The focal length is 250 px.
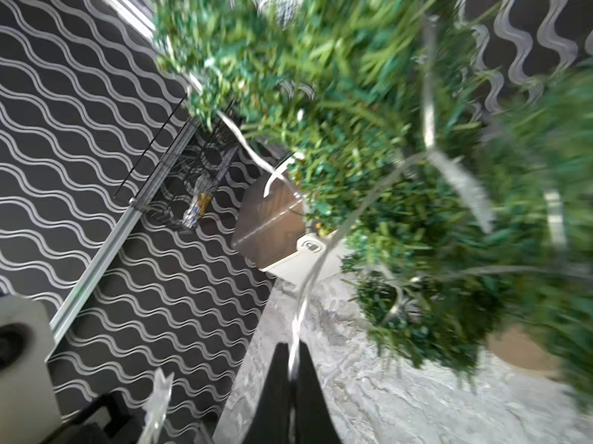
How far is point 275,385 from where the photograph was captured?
0.238 feet

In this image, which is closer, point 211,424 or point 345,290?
point 345,290

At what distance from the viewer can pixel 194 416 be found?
638mm

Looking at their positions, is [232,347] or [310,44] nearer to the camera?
[310,44]

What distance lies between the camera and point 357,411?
15.26 inches

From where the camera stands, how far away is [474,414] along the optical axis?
0.956 ft

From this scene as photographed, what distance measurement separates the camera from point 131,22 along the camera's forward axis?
1.908 ft

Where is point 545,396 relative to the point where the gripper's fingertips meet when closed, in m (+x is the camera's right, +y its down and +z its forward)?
(0.257, 0.120, 0.162)

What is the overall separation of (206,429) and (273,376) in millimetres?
734

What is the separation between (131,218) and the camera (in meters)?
0.546

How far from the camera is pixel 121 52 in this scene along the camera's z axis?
572mm

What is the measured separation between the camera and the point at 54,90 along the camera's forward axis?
1.627 feet

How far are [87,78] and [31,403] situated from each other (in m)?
0.635

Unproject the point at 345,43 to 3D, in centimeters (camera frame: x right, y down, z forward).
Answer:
(1.7, -5.7, 8.4)

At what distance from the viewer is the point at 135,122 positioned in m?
0.579

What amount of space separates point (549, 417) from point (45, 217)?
2.606 ft

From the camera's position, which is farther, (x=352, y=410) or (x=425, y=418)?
(x=352, y=410)

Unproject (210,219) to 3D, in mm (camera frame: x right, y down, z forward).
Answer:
(-235, -8, 680)

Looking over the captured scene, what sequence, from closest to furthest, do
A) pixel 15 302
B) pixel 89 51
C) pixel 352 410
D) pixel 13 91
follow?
pixel 15 302 → pixel 352 410 → pixel 13 91 → pixel 89 51

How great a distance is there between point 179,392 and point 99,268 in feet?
1.116

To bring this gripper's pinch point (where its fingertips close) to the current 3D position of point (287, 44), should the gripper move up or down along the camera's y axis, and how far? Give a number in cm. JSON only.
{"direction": "up", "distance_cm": 11.1}

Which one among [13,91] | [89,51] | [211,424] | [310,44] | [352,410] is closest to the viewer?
[310,44]

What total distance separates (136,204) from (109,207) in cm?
5.6

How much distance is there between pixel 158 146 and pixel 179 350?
471 mm

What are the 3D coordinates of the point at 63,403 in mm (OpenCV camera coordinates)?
(-451, 329, 492)

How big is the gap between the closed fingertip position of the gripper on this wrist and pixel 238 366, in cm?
72.4

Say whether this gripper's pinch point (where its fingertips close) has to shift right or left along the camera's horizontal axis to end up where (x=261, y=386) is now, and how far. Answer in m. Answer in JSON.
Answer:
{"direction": "left", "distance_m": 0.080}
